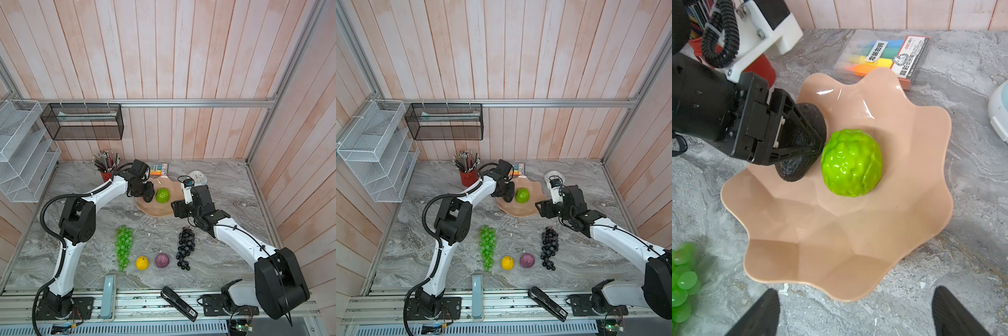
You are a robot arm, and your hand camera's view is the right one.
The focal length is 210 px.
Operator: The fruit bowl at [837, 255]: still ahead of the fingertips after they advance 50 mm in the direction they face?
Robot: yep
Operator: What forward distance along the gripper's pointing direction separates the fingertips from the dark avocado at [792, 169] (mm)? Number only.
Robot: 161
Operator: Would a move to the left bring the gripper in line with the dark avocado at [792, 169]?
Robot: yep
Operator: hmm, the fruit bowl at [837, 255]... left of my hand or right?
Robot: left
